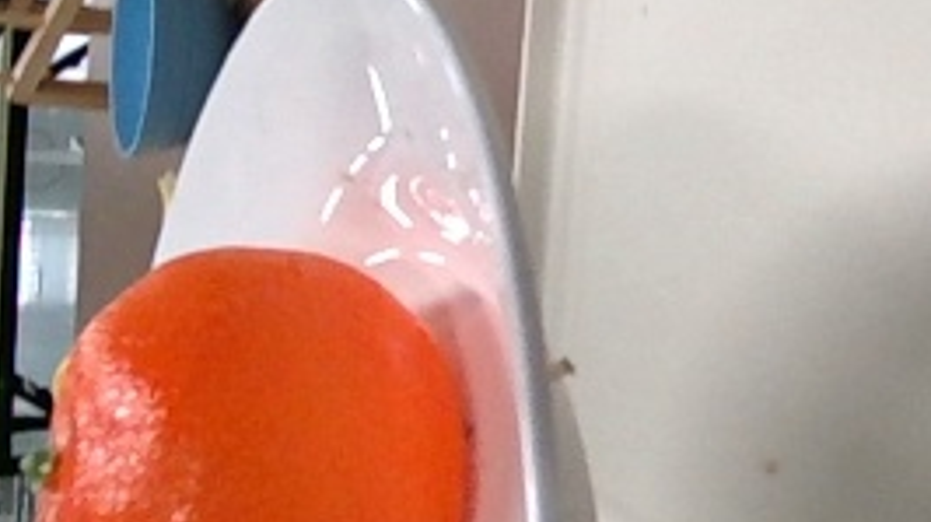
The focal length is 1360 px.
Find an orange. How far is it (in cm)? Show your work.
Location: (253, 506)
Opposite edges: (53, 466), (463, 517)
Size in the image = sqrt((463 - 53)^2 + (517 - 466)^2) = 413 px
True size ≈ 5.7 cm
Distance from the camera = focal length * true size / size in the image = 1360 * 5.7 / 413 = 18.8 cm
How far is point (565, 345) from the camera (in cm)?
43.6
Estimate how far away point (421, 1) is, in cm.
19.4
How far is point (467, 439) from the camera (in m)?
0.20
